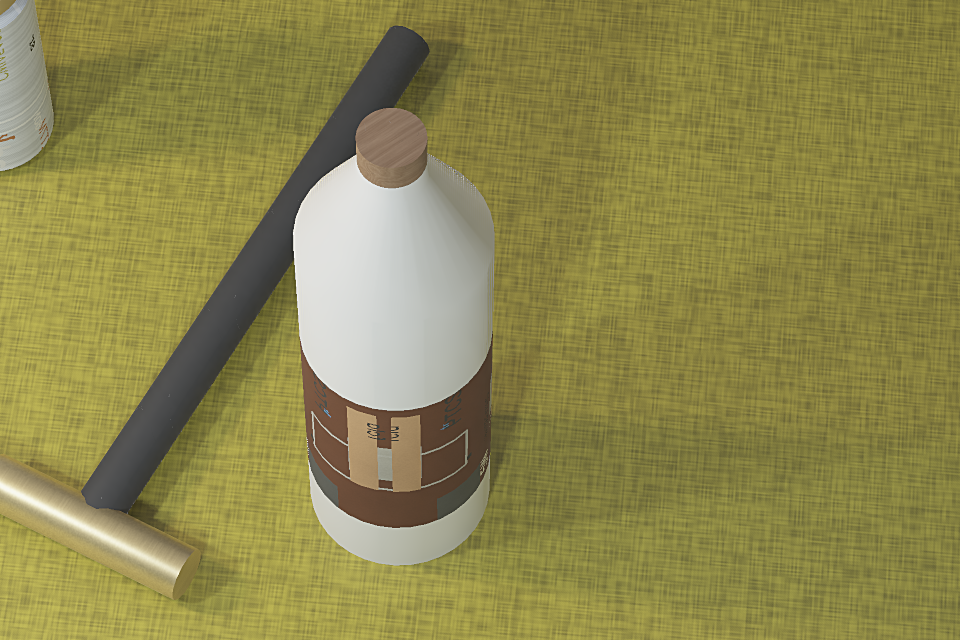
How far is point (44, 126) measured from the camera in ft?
6.150

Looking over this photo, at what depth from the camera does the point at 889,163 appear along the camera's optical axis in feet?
6.205

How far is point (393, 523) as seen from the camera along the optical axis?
5.687ft

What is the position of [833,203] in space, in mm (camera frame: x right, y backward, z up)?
(182, -1879, 60)

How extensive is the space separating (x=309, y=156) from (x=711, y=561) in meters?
0.296

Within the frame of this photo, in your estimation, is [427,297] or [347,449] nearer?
[427,297]

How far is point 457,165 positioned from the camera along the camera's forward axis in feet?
6.196

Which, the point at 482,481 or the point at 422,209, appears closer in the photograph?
the point at 422,209

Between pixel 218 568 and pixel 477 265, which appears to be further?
pixel 218 568

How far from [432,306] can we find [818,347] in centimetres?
32.7

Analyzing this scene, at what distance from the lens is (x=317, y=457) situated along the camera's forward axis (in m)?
1.722

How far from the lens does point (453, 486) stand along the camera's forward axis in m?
1.720

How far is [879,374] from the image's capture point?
5.997 ft

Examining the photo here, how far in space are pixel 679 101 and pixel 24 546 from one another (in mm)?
417

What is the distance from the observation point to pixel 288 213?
1843 millimetres

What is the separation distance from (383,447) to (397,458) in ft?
0.038

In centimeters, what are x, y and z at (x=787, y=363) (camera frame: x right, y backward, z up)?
(15.4, -183.1, -2.2)
